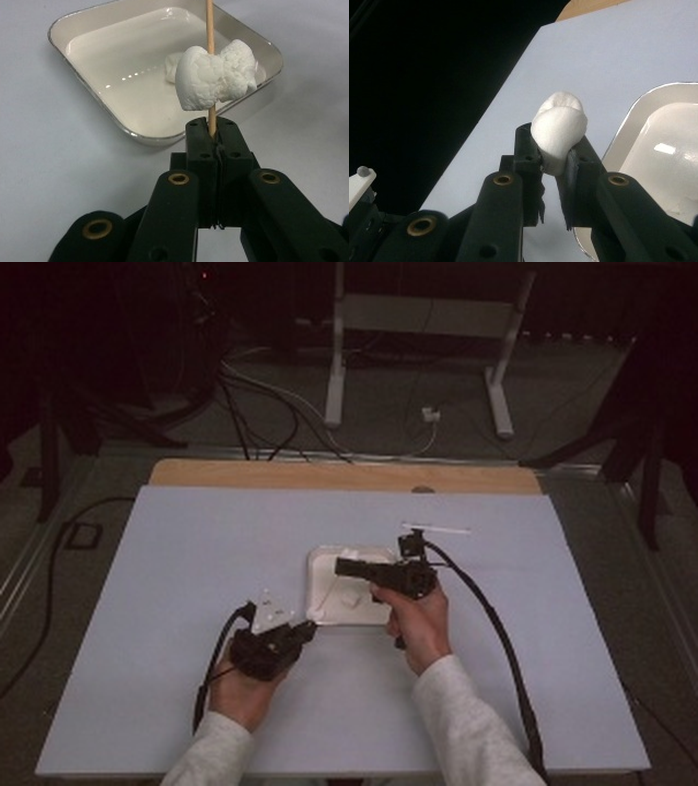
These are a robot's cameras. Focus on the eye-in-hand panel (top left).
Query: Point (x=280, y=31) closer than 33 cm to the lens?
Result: Yes
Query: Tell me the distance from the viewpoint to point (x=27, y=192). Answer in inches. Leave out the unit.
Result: 6
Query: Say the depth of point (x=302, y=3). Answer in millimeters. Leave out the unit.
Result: 299
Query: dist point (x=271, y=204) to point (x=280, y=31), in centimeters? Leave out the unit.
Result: 25
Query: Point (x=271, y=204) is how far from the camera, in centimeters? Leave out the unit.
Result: 6
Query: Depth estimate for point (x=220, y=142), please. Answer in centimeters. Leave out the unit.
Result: 9
